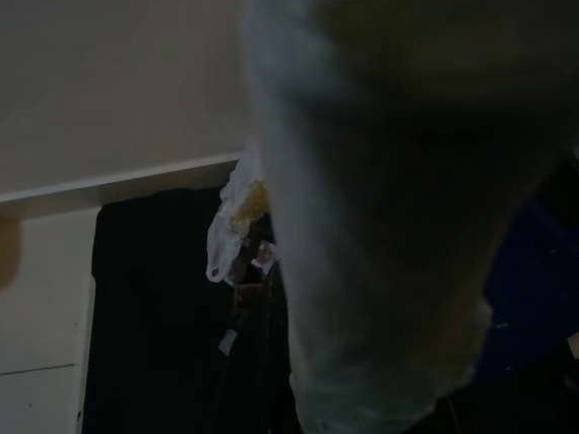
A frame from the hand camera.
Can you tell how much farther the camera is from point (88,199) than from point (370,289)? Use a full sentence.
Measured from the camera, point (88,199) sits behind point (370,289) by 80.4 cm.
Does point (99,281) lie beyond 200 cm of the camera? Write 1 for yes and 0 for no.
0
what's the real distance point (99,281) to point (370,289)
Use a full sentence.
Point (370,289) lies at a distance from point (99,281) of about 85.8 cm.
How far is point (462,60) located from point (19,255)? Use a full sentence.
As the crow flies, point (462,60) to point (19,255) is 101.3 cm.
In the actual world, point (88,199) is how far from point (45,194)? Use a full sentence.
Taking depth into account, point (88,199) and point (45,194) are 7.9 cm apart.
